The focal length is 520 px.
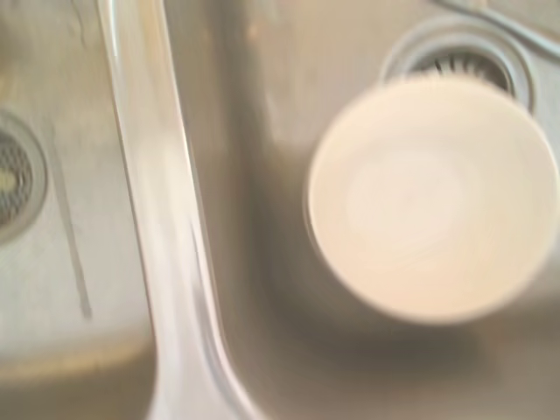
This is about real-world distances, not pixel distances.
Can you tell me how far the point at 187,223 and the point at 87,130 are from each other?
0.218 meters

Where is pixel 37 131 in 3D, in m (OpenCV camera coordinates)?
(-0.192, -0.062, 0.407)

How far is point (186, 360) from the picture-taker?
234mm

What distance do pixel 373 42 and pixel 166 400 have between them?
28.8 cm

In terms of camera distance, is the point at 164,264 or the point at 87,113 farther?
the point at 87,113

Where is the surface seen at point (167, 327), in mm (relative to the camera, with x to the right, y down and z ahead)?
(-53, 51, 233)

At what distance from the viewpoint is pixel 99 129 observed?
406mm

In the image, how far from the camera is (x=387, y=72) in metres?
0.394

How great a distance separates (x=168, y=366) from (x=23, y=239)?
0.239 meters

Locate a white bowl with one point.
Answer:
(432,196)

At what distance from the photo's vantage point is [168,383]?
23.5 centimetres

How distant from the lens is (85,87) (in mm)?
405

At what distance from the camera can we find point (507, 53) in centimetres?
39.2

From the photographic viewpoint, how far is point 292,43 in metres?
0.395

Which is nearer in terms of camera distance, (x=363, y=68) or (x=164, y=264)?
(x=164, y=264)

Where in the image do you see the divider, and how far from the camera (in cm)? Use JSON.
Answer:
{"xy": [166, 220], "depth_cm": 23.0}

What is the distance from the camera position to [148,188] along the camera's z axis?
22.9cm

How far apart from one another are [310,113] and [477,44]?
0.436 ft
